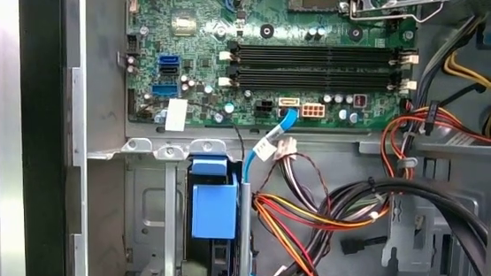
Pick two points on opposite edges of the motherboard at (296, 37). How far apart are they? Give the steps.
Physical size ≈ 24.0 cm
Endpoints: (128, 35), (415, 40)
Size in pixels = √((415 - 128)² + (40 - 35)²) = 287 px
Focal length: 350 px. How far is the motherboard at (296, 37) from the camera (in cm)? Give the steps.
Distance = focal length × physical size / size in pixels = 350 × 24.0 / 287 = 29.3 cm
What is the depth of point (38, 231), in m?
0.156
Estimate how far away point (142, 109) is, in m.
0.296
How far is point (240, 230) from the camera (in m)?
0.179
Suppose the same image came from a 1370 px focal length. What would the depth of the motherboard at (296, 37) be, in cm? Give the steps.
Distance = focal length × physical size / size in pixels = 1370 × 24.0 / 287 = 114.6 cm
